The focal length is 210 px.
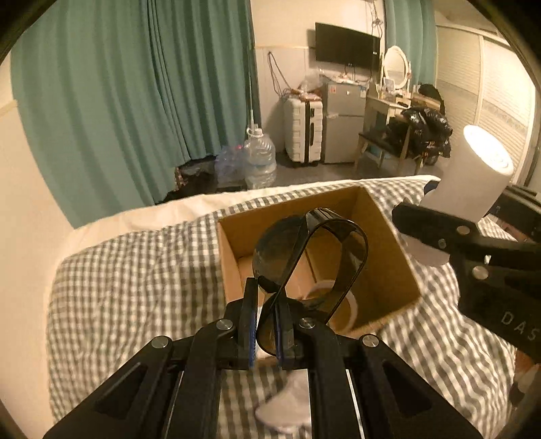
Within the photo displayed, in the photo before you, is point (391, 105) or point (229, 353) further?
point (391, 105)

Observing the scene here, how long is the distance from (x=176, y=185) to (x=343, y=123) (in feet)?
5.20

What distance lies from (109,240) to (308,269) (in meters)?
0.41

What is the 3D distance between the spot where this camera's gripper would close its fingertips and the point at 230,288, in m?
0.11

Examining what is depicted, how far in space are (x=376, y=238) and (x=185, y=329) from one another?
0.32 metres

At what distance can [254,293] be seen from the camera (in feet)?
0.33

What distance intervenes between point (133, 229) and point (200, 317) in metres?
0.39

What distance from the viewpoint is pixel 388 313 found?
250mm

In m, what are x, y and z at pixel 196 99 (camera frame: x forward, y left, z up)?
(1.695, 0.645, 1.306)

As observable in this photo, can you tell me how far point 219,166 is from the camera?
5.683ft

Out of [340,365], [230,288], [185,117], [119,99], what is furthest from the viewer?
[185,117]

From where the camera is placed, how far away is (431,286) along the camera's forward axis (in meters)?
0.26

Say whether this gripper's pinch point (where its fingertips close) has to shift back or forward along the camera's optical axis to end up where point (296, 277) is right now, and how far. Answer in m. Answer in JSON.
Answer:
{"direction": "forward", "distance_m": 0.194}

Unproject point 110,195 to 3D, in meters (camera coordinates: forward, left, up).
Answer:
(0.869, 0.791, 0.190)

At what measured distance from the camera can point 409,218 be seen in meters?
0.09

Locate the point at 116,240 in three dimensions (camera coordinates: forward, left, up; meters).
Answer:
(0.371, 0.313, -0.019)

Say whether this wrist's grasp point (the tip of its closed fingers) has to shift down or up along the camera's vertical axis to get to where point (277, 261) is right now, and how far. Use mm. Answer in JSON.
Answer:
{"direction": "up", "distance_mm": 19}

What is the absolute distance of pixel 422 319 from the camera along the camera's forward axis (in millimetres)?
228

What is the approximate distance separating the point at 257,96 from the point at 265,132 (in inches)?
15.75

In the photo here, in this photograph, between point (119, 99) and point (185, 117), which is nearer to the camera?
point (119, 99)

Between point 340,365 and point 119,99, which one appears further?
point 119,99

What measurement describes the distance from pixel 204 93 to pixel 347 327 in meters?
2.13

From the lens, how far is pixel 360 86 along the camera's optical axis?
1.35 meters

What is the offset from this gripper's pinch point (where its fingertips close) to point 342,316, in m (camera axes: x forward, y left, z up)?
(0.143, -0.119, -0.092)

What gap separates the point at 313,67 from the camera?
4.928ft

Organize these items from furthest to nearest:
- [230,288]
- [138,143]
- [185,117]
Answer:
[185,117] → [138,143] → [230,288]

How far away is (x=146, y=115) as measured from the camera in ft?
4.03
